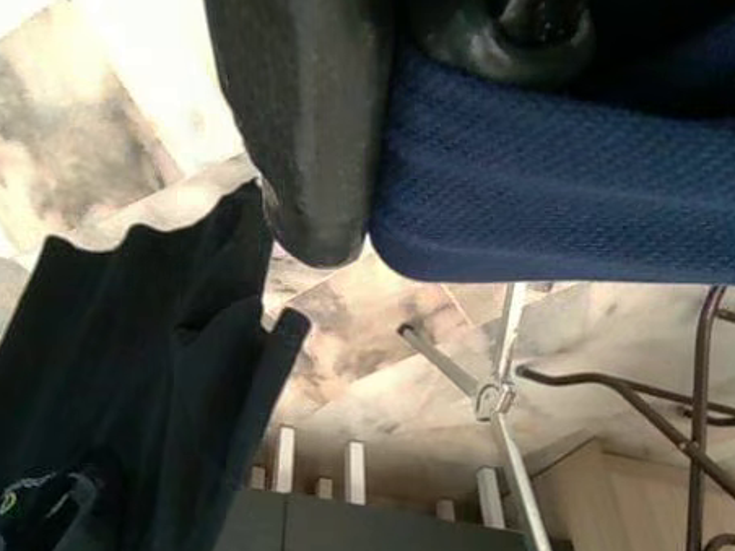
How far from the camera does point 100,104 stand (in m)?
0.908

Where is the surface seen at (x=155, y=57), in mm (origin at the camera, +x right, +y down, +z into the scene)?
(-286, -293, 862)

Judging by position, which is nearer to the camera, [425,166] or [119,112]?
[425,166]

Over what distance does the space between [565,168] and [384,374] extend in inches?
54.60

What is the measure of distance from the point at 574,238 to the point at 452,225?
0.55 inches

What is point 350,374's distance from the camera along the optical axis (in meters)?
1.430

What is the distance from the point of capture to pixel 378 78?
0.065 meters

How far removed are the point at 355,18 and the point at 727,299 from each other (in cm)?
138.8

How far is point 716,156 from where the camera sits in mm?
62

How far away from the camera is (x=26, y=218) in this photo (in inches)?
41.64

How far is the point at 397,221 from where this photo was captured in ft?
0.254

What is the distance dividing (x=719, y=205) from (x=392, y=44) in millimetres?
37

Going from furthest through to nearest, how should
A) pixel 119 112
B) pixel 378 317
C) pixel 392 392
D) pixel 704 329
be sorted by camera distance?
pixel 392 392 > pixel 378 317 > pixel 704 329 > pixel 119 112

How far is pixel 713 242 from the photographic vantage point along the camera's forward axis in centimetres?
7.3

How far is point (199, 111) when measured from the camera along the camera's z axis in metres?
0.921

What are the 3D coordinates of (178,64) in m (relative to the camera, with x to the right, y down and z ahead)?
(-0.257, -0.286, 0.869)

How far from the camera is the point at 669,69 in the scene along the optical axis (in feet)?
0.222

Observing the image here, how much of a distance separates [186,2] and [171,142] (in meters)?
0.215

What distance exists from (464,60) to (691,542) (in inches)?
43.02

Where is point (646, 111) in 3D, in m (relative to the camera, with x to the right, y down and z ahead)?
(0.028, -0.016, 0.066)

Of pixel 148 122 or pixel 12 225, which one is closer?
pixel 148 122

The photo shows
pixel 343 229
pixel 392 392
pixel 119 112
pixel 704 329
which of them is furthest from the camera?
pixel 392 392

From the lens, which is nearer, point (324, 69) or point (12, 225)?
point (324, 69)
